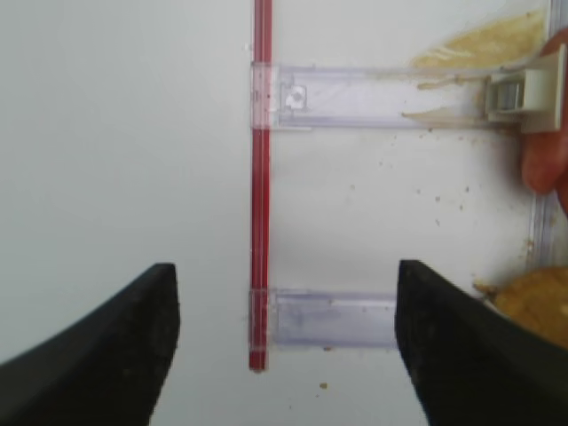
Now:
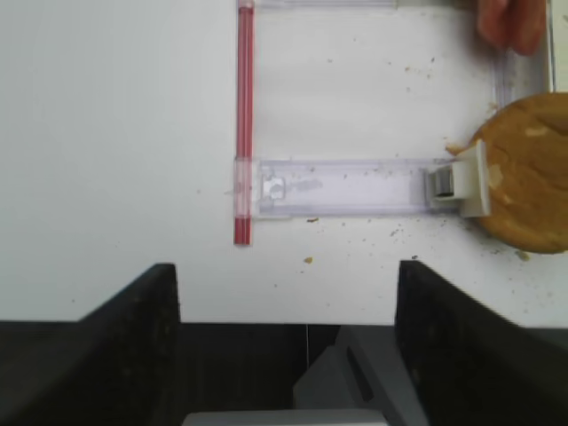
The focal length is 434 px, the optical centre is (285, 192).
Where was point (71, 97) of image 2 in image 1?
[80, 219]
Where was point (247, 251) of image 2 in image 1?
[262, 375]
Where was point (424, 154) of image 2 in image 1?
hidden
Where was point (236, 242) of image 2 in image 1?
[251, 367]
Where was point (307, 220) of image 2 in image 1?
[323, 348]
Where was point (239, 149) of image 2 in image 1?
[254, 280]
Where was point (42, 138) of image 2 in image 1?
[55, 260]
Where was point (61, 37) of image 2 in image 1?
[64, 154]
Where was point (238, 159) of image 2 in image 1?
[253, 289]
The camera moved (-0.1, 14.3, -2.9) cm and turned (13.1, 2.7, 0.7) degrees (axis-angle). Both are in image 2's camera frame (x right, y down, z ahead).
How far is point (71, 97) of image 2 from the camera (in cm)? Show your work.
Match in image 1: (80, 219)
Lens distortion: small
With the camera's turn undone = (80, 219) rotated by (-13.1, -2.7, -0.7) degrees = (46, 327)
Shift in y = 327 - 97 = 230 px
Pixels from centre = 327 - 192 = 135 px
Depth = (focal length * move down - pixels from centre * move ahead) / shift = (434 * 14.3 - 135 * (-2.9)) / 230 = (6206.2 - (-391.5)) / 230 = 6597.7 / 230 = 28.7 cm
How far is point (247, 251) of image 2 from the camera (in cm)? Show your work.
Match in image 1: (262, 375)
Lens distortion: small
With the camera's turn undone = (262, 375) rotated by (-13.1, -2.7, -0.7) degrees = (240, 508)
Shift in y = 508 - 251 = 257 px
Pixels from centre = 508 - 192 = 316 px
Depth = (focal length * move down - pixels from centre * move ahead) / shift = (434 * 14.3 - 316 * (-2.9)) / 257 = (6206.2 - (-916.4)) / 257 = 7122.6 / 257 = 27.7 cm
